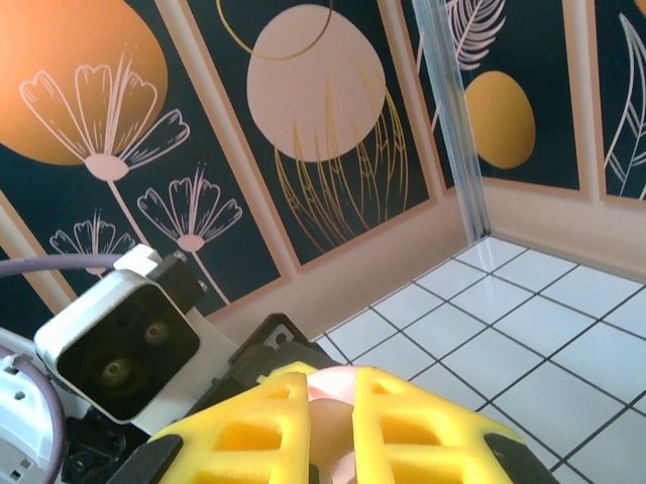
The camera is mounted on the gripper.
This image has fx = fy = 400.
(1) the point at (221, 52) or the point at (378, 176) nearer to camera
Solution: point at (221, 52)
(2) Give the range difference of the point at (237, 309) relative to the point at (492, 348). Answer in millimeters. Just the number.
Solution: 170
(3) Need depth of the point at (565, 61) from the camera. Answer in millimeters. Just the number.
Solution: 559
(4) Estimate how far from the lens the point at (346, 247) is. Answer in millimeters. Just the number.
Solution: 790
